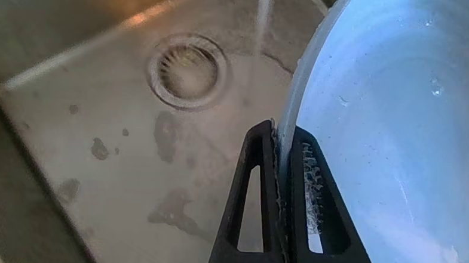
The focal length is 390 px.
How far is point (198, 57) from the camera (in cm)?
55.8
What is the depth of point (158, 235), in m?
0.490
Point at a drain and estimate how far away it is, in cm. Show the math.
Pixel: (187, 62)
Opposite edges: (148, 71), (227, 71)
Apparent size = 227 - 148 = 79 px
Physical size ≈ 11.2 cm
Depth = focal length * physical size / apparent size = 390 * 11.2 / 79 = 55.3 cm
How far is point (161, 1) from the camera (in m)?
0.560
